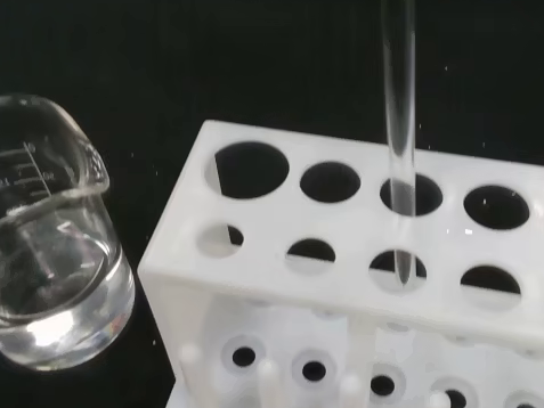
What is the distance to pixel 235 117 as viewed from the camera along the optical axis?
392 mm

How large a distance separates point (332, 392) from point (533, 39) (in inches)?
10.25

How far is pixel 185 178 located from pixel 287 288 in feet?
0.20

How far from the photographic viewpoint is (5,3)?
47.2 centimetres

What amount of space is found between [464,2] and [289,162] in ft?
0.84

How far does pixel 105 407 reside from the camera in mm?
289

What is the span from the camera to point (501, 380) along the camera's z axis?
27.9 centimetres

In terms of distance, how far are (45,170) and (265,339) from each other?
0.381ft

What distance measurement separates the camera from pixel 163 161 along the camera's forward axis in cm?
37.4

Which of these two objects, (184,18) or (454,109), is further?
(184,18)

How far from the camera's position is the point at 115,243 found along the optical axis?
0.967ft

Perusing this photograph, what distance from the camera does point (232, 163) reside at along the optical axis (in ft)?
0.90

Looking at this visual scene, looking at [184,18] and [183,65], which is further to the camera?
[184,18]

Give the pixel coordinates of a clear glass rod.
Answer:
[397,78]

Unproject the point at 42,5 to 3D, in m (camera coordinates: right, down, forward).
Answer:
(-0.151, -0.131, 0.468)

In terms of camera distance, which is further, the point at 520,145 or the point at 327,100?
the point at 327,100

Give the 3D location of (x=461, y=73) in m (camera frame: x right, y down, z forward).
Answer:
(0.110, -0.076, 0.404)

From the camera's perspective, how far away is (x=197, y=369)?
23.1 centimetres
